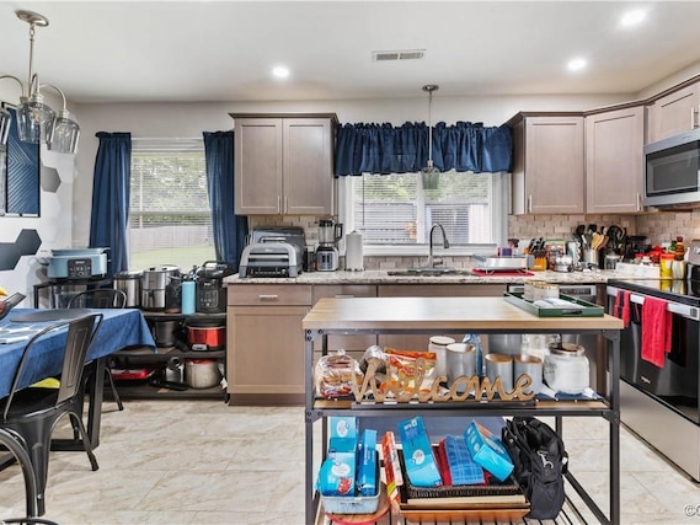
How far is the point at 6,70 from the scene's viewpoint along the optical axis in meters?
3.44

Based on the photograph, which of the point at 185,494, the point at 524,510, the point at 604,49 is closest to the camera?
the point at 524,510

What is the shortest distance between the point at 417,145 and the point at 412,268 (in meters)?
1.06

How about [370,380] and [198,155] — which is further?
[198,155]

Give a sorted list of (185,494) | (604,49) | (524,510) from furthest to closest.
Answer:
1. (604,49)
2. (185,494)
3. (524,510)

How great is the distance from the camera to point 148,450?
8.70 feet

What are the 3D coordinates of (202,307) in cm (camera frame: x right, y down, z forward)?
(-117, 36, 359)

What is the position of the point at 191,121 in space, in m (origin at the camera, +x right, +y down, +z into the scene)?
(-1.43, -1.28, 4.07)

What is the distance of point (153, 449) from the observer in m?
2.67

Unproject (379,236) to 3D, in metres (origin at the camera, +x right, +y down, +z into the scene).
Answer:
(0.27, -0.23, 3.98)

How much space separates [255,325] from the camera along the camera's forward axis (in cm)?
330

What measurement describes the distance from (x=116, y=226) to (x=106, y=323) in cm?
173

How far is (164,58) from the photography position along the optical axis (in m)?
3.14

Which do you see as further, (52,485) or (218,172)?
(218,172)

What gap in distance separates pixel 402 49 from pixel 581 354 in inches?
90.0

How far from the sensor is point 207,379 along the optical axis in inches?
139

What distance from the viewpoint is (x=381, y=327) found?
148 cm

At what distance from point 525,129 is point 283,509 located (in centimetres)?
313

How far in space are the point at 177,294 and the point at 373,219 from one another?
1.76m

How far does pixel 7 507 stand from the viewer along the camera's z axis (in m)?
2.11

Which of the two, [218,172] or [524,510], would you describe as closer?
[524,510]

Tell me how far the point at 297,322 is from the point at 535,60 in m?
2.54

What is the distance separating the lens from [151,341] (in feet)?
9.53
